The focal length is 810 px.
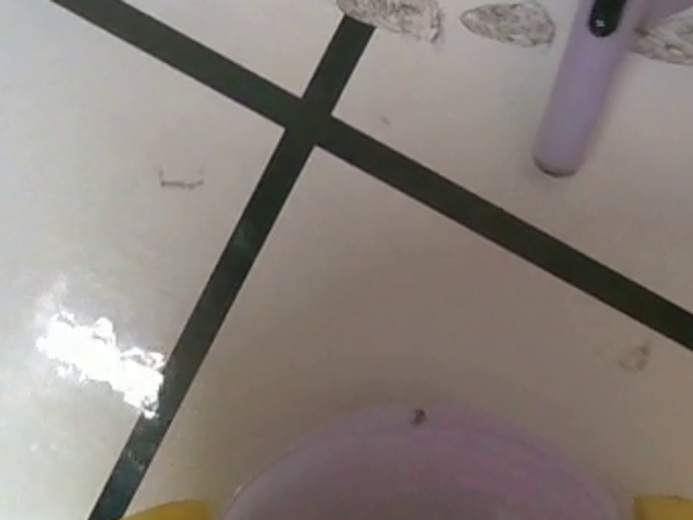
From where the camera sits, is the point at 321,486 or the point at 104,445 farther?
the point at 104,445

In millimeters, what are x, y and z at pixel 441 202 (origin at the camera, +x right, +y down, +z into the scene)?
(11, -7, 95)

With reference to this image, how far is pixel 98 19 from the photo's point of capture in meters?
0.10

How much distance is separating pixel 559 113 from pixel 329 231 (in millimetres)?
30

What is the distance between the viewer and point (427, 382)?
0.325 feet

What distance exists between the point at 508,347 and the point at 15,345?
62 mm

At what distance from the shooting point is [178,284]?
100mm

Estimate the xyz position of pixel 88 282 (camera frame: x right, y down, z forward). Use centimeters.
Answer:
(-3.2, 0.3, 10.2)

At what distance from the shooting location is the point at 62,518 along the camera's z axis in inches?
4.25

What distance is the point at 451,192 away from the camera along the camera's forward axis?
95 millimetres

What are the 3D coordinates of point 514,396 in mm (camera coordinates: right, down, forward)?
(21, 17, 98)

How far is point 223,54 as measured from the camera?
0.10 meters

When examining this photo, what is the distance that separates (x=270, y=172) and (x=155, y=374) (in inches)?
1.16

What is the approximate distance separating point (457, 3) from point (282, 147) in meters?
0.03

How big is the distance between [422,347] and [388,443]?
0.65 inches

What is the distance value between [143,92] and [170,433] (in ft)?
0.14

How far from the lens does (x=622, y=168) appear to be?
0.301 ft

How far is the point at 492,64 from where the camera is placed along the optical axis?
3.59 inches

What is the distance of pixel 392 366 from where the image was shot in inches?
3.90
